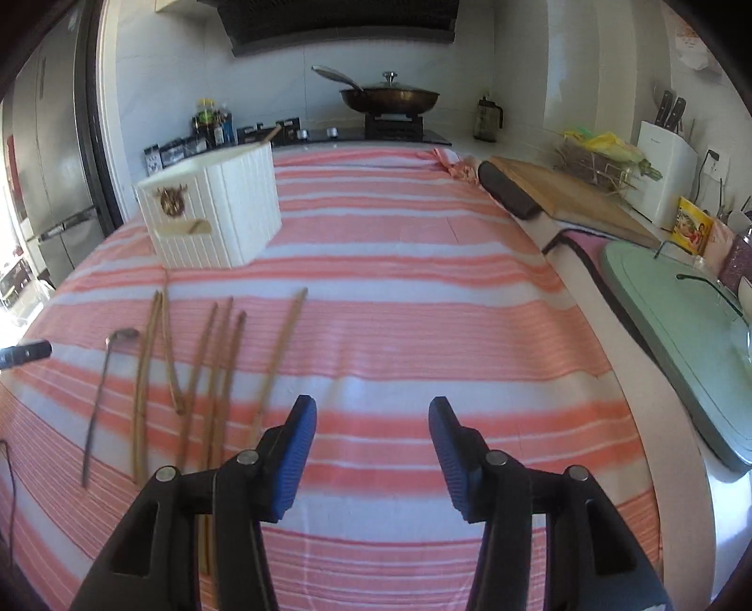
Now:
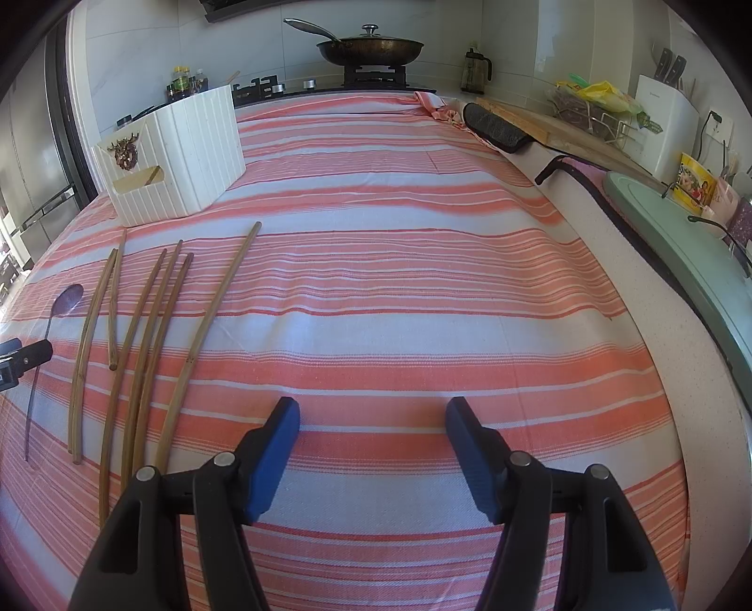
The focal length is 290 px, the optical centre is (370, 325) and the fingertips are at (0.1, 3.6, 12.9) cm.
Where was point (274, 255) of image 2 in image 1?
[323, 323]
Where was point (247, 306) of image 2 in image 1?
[306, 368]
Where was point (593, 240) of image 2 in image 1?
[588, 308]
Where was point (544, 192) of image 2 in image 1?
[549, 260]
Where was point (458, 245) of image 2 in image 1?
[476, 318]
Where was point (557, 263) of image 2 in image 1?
[556, 331]
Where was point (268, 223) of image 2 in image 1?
[313, 288]
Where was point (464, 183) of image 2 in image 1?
[480, 254]
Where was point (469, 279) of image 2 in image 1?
[484, 349]
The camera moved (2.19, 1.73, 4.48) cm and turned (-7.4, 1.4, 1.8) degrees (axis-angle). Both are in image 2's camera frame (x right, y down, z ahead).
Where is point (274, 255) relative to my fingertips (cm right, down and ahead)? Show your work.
Match in image 1: (323, 323)
Lens distortion: too large to triangulate
Depth by eye: about 19.0 cm
Right of the camera: about -6.8 cm
Down from the camera: about -4.8 cm
From the fingertips = (right, down, depth) - fingertips = (-6.8, -4.8, 19.0) - (0.1, 3.6, 12.9) = (-6.9, -8.4, 6.1) cm
Would the fingertips close on that exact spot? no
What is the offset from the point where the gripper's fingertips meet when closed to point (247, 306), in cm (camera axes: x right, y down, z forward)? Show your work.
Match in image 1: (306, 368)
Lens distortion: too large to triangulate
Depth by eye: about 16.1 cm
Right of the camera: about -7.3 cm
Down from the camera: about -1.1 cm
From the fingertips = (right, down, depth) - fingertips = (-7.3, -1.1, 16.1) - (0.1, 3.6, 12.9) = (-7.4, -4.7, 3.2) cm
Would the fingertips close on that exact spot? no
